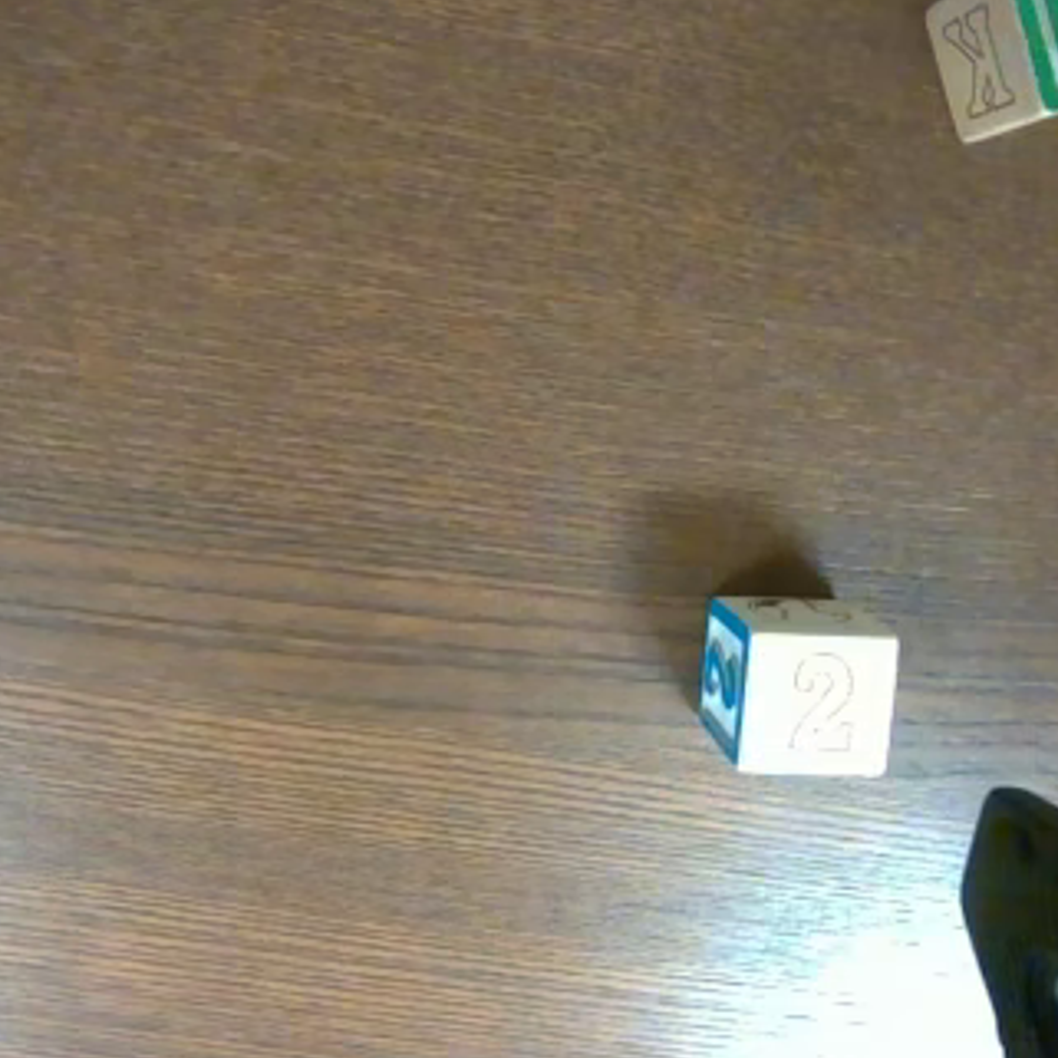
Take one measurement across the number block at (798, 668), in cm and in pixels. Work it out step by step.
True size: about 3.6 cm
Endpoints: (795, 774), (801, 599)
Size in pixels = sqrt((801 - 795)^2 + (774 - 599)^2) = 175 px
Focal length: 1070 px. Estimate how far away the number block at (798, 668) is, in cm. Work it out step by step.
Depth = focal length * true size / size in pixels = 1070 * 3.6 / 175 = 22.0 cm
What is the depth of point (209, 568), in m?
0.23
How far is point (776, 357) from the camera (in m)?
0.23
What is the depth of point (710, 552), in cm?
23.8
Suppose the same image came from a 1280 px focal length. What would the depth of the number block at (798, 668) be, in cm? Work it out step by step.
Depth = focal length * true size / size in pixels = 1280 * 3.6 / 175 = 26.3 cm
